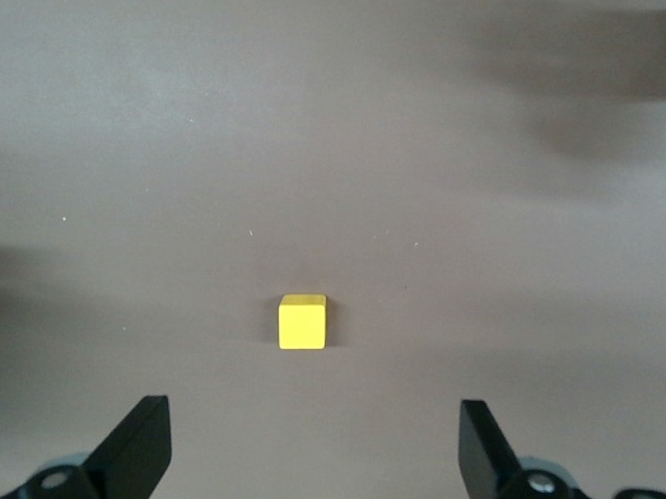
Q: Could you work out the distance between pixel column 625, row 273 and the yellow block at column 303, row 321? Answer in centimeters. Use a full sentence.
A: The distance from pixel column 625, row 273 to the yellow block at column 303, row 321 is 37.5 cm.
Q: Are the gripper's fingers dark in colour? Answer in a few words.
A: Yes, they're black.
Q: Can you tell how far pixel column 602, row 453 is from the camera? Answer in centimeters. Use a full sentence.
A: The camera is separated from pixel column 602, row 453 by 59.4 cm.
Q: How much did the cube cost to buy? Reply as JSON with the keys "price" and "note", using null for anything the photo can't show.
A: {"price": null, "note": "The photo can't show what the cube cost."}
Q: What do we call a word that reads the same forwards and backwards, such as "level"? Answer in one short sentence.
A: It is called a palindrome.
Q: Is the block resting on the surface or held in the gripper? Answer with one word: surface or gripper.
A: Surface
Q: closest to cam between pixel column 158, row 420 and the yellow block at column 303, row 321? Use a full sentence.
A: Of pixel column 158, row 420 and the yellow block at column 303, row 321, the lower depth value goes to pixel column 158, row 420.
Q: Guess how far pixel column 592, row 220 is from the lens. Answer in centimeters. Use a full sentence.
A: Pixel column 592, row 220 has a depth from the camera of 54.9 cm.
